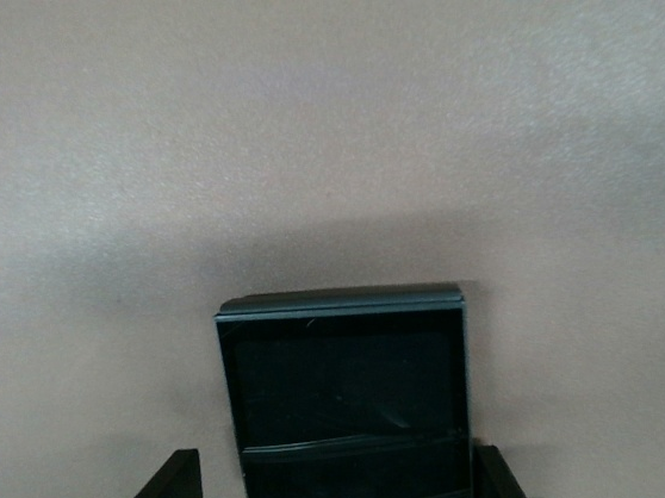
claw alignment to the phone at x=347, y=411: right: 0.5 cm / up: 2.8 cm
